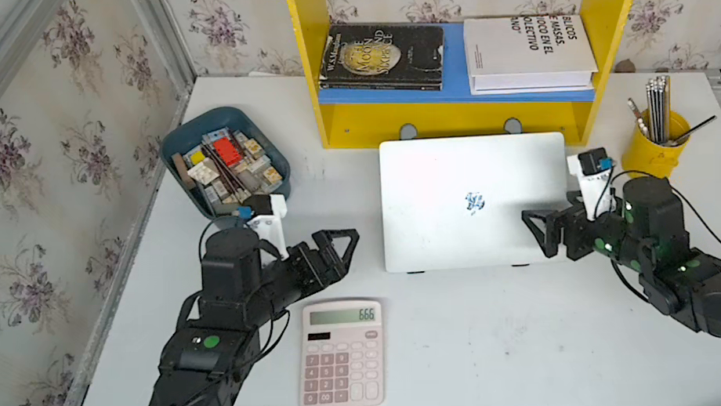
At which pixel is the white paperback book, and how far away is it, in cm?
(501, 55), 101.1 cm
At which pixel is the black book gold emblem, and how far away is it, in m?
(356, 56), 1.042 m
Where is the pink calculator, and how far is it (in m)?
(342, 342), 0.844 m
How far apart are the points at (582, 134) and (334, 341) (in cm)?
58.1
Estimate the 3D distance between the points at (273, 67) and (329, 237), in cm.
63.2
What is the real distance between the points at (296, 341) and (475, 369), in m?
0.268
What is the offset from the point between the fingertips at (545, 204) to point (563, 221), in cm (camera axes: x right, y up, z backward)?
0.8, -0.9, 9.4
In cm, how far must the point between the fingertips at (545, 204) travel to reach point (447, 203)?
15.7
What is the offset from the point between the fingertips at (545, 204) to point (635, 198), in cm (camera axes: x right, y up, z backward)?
7.3, 3.3, 18.8
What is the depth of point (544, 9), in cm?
116.2
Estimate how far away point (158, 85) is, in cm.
116.4
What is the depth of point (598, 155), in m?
0.759
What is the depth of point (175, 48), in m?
1.178
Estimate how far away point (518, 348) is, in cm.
86.6
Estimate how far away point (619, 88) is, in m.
1.009
